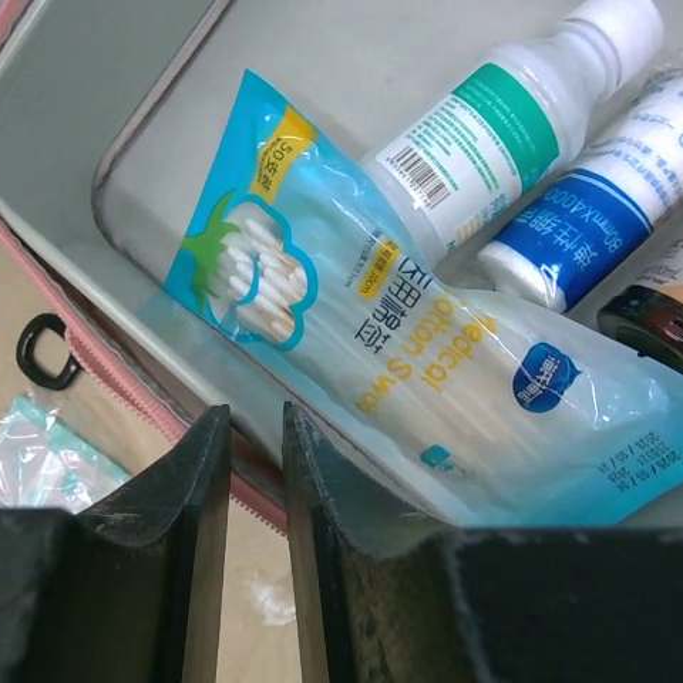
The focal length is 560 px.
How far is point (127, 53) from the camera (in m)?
0.210
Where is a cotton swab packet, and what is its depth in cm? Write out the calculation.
Location: (521, 419)
Edges: (202, 193), (643, 504)
Span in pixels = sqrt((643 - 202)^2 + (504 - 193)^2) = 540 px
Real span: about 16.9 cm
Depth = focal length * real span / span in pixels = 560 * 16.9 / 540 = 17.5 cm
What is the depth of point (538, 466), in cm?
17.2
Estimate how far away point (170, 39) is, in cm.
22.2
